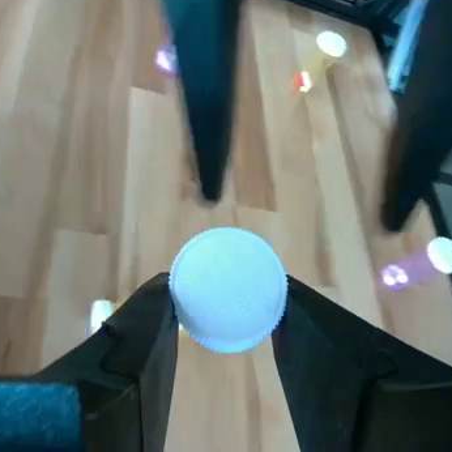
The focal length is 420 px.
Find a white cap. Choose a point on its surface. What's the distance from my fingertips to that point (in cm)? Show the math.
Where the fingertips would meet: at (231, 294), depth ≈ 11.0 cm
White cap: at (226, 291), depth ≈ 9.0 cm
Forward = object depth − fingertip depth = 9.0 − 11.0 = -2.0 cm
Right of the fingertips ≈ -0.3 cm
Down from the fingertips ≈ -0.4 cm
Distance = √(forward² + right² + down²) = √((-2.0)² + (-0.3)² + (-0.4)²) = 2.1 cm
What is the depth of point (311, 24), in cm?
51.6
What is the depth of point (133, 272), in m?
0.294
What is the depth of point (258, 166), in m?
0.379
